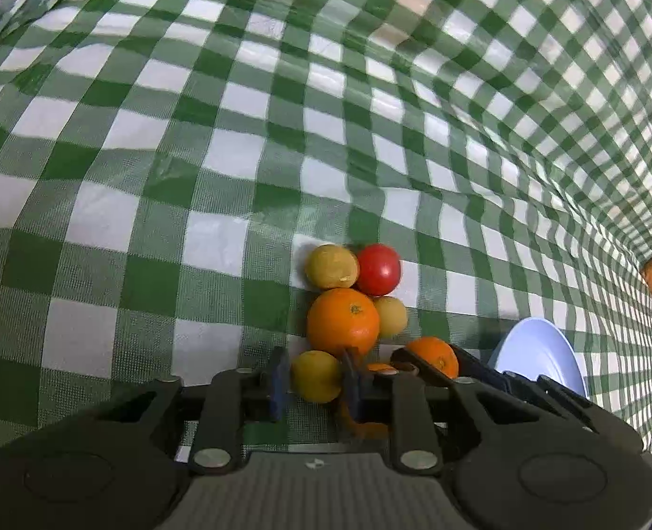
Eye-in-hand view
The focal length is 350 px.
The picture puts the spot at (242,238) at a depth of 7.2 in.
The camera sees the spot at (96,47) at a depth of 6.7 in.
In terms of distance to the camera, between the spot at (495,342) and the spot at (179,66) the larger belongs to the spot at (495,342).
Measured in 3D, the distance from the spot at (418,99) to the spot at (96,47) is 11.7 in.
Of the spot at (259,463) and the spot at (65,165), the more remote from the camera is the spot at (65,165).
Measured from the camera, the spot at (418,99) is 12.7 in away.
